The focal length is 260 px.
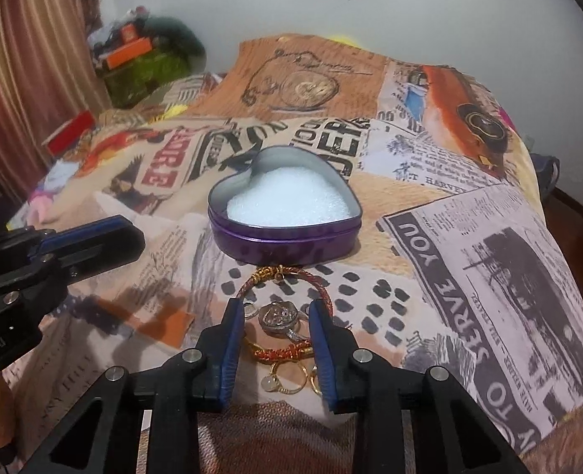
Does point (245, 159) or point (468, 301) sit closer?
point (468, 301)

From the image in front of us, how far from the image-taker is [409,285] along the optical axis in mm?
155

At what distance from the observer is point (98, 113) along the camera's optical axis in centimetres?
126.3

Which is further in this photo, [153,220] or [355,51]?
[355,51]

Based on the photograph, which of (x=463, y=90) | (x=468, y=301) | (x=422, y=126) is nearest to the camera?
(x=468, y=301)

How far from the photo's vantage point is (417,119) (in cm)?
44.8

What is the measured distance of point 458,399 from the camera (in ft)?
0.169

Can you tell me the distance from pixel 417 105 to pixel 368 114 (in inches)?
6.39

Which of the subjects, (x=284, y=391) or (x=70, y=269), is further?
(x=284, y=391)

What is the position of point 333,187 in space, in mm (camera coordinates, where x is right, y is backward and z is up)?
(31, -185, 36)

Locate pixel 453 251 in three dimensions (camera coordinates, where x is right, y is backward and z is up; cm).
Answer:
(12.6, -17.2, -1.0)

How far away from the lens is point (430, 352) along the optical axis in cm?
12.4

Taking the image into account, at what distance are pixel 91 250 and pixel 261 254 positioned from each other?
0.100 metres

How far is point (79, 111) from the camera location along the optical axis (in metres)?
1.145

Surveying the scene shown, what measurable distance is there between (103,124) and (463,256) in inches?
44.54

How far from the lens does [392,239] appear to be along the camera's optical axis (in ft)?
0.601

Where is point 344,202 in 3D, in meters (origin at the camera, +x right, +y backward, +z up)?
(0.036, -0.173, 0.023)

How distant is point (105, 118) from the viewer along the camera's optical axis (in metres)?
0.761

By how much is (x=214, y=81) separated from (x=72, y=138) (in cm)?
70.0

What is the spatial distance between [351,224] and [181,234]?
0.120 metres

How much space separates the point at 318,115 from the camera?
0.452 meters

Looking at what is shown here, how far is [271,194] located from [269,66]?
0.503 meters

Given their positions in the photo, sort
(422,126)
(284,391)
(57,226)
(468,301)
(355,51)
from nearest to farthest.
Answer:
(284,391) → (468,301) → (57,226) → (422,126) → (355,51)
